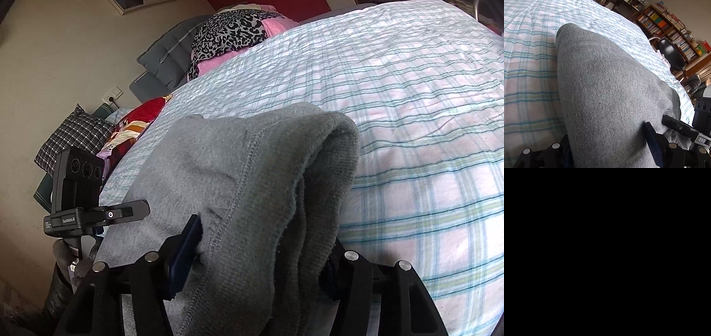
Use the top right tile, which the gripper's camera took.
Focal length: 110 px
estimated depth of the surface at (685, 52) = 1666mm
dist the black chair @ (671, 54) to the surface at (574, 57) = 1334mm
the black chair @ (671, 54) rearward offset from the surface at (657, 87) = 967mm
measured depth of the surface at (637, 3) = 2376mm
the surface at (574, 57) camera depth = 101mm
